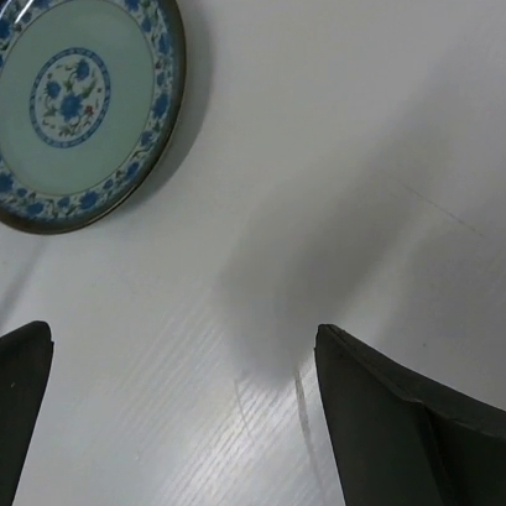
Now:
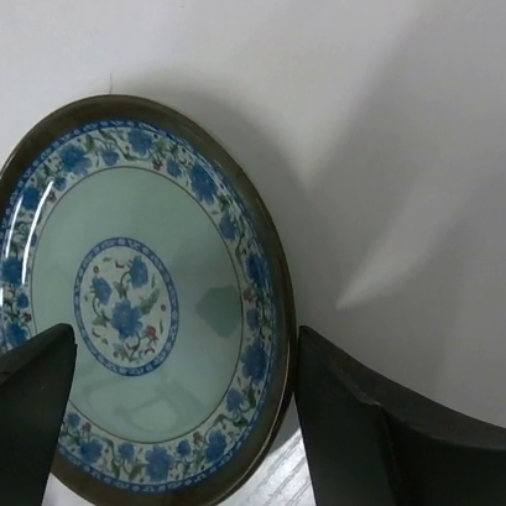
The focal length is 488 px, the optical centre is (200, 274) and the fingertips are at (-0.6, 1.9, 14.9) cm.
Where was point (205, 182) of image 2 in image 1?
out of view
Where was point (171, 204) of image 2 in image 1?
[109, 18]
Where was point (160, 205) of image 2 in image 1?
[100, 21]
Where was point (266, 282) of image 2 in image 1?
[170, 47]
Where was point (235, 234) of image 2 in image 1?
[151, 26]
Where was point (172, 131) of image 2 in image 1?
out of view
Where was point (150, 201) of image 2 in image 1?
[93, 19]
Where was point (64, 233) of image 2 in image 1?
[26, 53]
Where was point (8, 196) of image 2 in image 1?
out of view
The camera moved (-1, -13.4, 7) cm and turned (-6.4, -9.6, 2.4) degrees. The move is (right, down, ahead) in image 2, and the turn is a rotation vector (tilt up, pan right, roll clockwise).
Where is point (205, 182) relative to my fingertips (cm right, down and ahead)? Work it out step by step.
Same point in image 1: out of view, so can't triangulate
Depth ≈ 15.0 cm
Right of the camera = (x - centre x) · depth / focal length = (205 - 200) · 15.0 / 488 = 0.2 cm
Down from the camera = (y - centre y) · depth / focal length = (182 - 274) · 15.0 / 488 = -2.8 cm
From the fingertips = (right, down, depth) - fingertips = (0.2, -2.8, 15.0) - (-0.6, 1.9, 14.9) = (0.8, -4.7, 0.1) cm
Between the fingers? no
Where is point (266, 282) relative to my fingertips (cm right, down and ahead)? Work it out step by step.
Same point in image 1: (170, 47)
Lens distortion: small
Corrected for the turn = (170, 47) rotated by (6.4, 9.6, -2.4) degrees = (241, -24)
Parallax in y = -24 - 282 = -306 px
Pixels from centre = -24 - 274 = -298 px
Depth = (focal length · move down - pixels from centre · move ahead) / parallax = (488 · (-13.4) - (-298) · 7) / (-306) = (-6539.2 - (-2086)) / (-306) = -4453.2 / (-306) = 14.6 cm
Right of the camera = (x - centre x) · depth / focal length = (266 - 200) · 14.6 / 488 = 2.0 cm
Down from the camera = (y - centre y) · depth / focal length = (282 - 274) · 14.6 / 488 = 0.2 cm
From the fingertips = (right, down, depth) - fingertips = (2.0, 0.2, 14.6) - (-0.6, 1.9, 14.9) = (2.6, -1.7, -0.3) cm
Between the fingers? maybe
